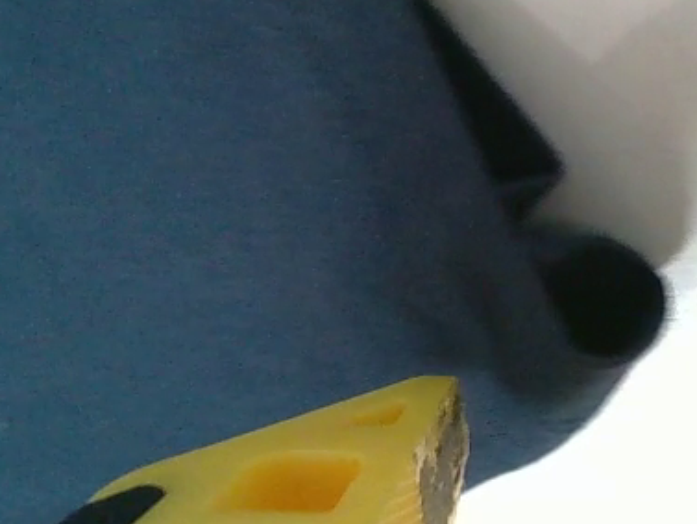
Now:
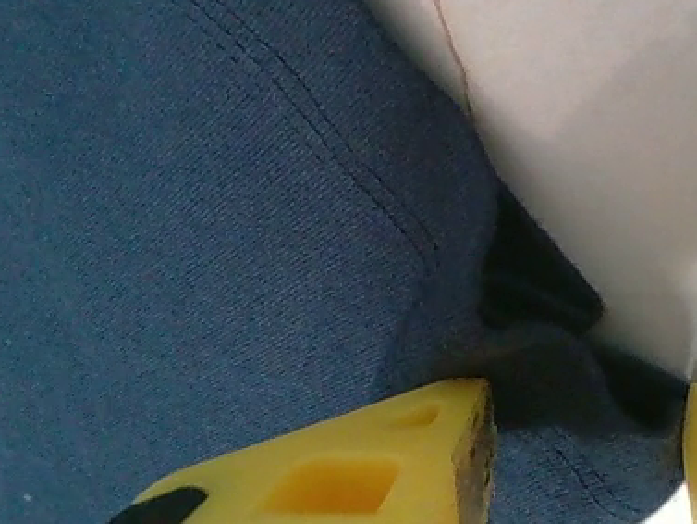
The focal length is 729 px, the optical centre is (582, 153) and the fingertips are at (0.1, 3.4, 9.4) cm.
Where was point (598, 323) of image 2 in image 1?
[562, 180]
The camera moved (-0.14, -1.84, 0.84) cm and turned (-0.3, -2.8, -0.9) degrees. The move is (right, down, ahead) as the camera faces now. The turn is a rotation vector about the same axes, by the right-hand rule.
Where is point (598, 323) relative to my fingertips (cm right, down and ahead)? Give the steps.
Match in image 1: (562, 180)
Lens distortion: small
Corrected for the turn = (562, 180) rotated by (0.3, 2.8, 0.9) degrees = (597, 176)
Disparity in y = 176 - 323 = -147 px
Pixels from centre = 176 - 153 = 23 px
Depth = (focal length × move down - pixels from centre × move ahead) / disparity = (729 × (-1.84) - 23 × 0.84) / (-147) = (-1341.36 - 19.32) / (-147) = -1360.68 / (-147) = 9.3 cm
Right of the camera = (x - centre x) × depth / focal length = (598 - 582) × 9.3 / 729 = 0.2 cm
Down from the camera = (y - centre y) × depth / focal length = (323 - 153) × 9.3 / 729 = 2.2 cm
Offset = (right, down, depth) - fingertips = (0.2, 2.2, 9.3) - (0.1, 3.4, 9.4) = (0.1, -1.2, -0.1) cm
Between the fingers? maybe
